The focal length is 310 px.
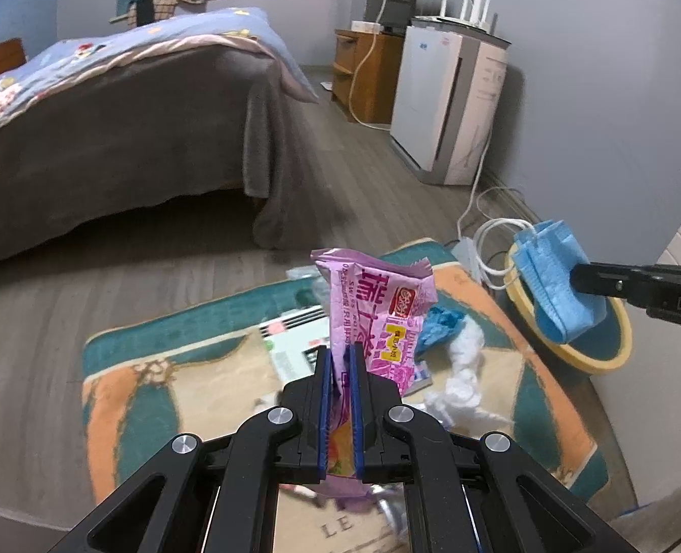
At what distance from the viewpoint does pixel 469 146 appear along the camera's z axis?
0.979 m

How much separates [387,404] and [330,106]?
6.216 ft

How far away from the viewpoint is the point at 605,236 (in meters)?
0.618

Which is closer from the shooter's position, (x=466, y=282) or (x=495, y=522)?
(x=495, y=522)

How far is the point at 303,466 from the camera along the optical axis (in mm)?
61

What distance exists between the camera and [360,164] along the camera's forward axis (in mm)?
1131

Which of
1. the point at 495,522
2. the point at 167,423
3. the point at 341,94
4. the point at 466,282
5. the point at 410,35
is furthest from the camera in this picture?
the point at 341,94

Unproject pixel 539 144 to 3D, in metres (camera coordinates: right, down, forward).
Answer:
(0.643, -0.430, 0.794)

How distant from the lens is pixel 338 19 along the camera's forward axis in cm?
221.5

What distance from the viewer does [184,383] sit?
274mm

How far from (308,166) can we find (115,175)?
2.235 ft

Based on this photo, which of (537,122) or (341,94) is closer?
(537,122)

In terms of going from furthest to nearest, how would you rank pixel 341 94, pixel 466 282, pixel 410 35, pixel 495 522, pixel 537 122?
pixel 341 94 > pixel 410 35 > pixel 537 122 > pixel 466 282 > pixel 495 522

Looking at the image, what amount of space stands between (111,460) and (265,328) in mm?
221

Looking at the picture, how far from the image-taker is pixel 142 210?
0.833 m

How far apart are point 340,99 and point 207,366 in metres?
1.674

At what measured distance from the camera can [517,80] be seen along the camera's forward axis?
2.606 ft

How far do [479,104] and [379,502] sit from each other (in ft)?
3.585

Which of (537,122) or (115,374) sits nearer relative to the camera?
(115,374)

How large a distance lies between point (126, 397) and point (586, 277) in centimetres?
40.4

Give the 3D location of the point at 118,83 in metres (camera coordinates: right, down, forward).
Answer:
(-0.477, -0.414, 0.441)

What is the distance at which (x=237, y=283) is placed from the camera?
67.6 cm

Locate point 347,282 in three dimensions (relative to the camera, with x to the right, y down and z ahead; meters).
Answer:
(0.003, 0.003, 0.133)
